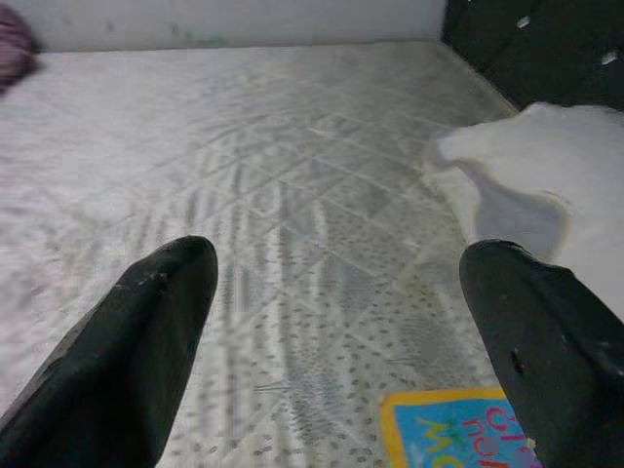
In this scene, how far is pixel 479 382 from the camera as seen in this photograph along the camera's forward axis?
1.454 ft

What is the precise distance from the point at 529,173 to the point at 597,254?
0.14 meters

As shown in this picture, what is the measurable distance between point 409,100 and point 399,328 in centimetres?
66.2

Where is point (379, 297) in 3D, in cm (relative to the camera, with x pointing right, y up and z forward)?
(8.7, -8.5, 52.3)

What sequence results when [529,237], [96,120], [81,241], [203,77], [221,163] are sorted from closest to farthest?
[529,237] → [81,241] → [221,163] → [96,120] → [203,77]

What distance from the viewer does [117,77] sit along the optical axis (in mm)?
1070

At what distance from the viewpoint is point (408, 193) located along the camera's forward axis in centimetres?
69.6

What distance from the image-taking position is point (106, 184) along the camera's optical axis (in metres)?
0.71

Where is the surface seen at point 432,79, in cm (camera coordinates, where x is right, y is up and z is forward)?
(31.9, 41.5, 106.3)

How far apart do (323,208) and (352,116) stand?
0.34m

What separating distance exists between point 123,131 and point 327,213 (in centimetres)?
51.6

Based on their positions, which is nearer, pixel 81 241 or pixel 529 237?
pixel 529 237

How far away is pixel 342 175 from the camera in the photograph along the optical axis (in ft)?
2.41

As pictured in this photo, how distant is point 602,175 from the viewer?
1.465 ft

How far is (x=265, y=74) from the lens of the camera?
42.95 inches

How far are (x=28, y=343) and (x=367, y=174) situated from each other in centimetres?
56.7

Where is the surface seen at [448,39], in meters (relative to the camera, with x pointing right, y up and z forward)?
(0.415, 0.601, 1.221)

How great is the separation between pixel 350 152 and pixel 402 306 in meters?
0.38

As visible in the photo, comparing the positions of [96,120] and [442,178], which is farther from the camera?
[96,120]

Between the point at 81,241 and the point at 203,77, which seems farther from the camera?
the point at 203,77

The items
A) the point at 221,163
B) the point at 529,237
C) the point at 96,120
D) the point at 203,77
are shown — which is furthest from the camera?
the point at 203,77

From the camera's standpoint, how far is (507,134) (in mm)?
581

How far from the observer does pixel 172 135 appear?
2.761 feet
